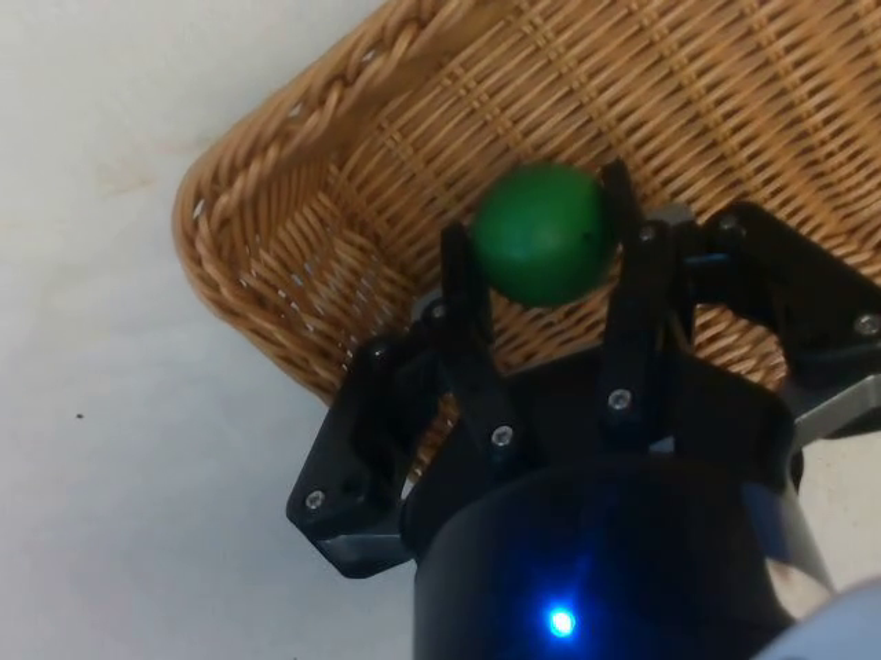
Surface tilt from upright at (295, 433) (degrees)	90
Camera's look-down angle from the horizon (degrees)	56
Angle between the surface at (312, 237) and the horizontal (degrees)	66
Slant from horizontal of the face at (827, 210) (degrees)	5
